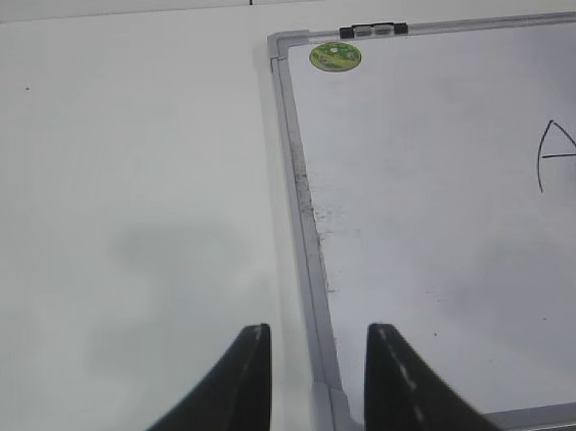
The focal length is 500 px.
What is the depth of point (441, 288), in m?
0.357
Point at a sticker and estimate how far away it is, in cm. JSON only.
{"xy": [330, 56], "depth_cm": 53.5}
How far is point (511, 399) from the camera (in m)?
0.308
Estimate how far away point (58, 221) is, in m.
0.404
